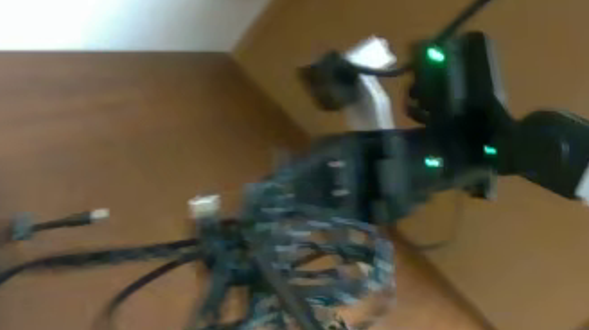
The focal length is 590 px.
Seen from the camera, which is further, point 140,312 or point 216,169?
point 216,169

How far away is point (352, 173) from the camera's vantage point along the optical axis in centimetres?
41.9

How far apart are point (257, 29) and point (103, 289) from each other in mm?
700

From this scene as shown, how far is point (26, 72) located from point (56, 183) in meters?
0.180

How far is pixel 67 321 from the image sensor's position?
0.517 metres

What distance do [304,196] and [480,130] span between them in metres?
0.150

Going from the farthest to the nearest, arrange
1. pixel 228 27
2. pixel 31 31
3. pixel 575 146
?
pixel 228 27 → pixel 31 31 → pixel 575 146

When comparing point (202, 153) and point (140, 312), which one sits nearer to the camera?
point (140, 312)

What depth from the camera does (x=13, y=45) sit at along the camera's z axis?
737 millimetres

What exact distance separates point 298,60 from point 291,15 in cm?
8.5

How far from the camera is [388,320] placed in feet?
2.751

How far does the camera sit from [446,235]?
3.460ft

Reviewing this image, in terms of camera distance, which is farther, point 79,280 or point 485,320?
point 485,320

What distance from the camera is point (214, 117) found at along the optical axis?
37.21 inches

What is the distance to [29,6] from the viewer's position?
0.705 metres

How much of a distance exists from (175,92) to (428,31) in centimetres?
43.6

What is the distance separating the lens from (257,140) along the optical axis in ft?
3.231

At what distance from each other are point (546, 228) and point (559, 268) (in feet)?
0.240

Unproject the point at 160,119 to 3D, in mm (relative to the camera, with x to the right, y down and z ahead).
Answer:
(-182, -64, 840)

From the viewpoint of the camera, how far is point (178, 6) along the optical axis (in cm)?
92.0

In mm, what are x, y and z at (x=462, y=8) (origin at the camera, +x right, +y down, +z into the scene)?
(285, -267, 961)

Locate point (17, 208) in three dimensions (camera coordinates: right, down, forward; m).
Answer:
(-0.253, 0.041, 0.573)

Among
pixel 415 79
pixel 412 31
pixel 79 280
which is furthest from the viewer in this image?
pixel 412 31
